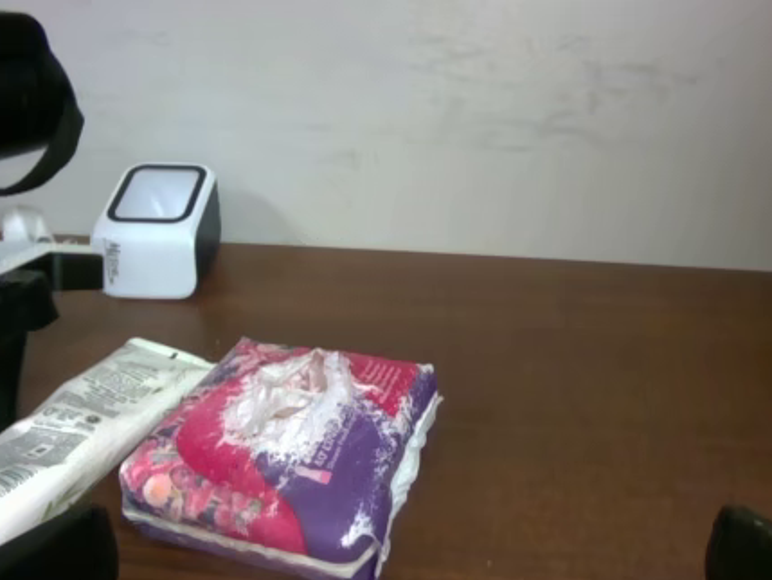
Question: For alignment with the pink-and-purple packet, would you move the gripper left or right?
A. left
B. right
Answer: A. left

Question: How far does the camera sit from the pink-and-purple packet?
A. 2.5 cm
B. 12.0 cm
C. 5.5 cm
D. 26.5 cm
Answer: D. 26.5 cm

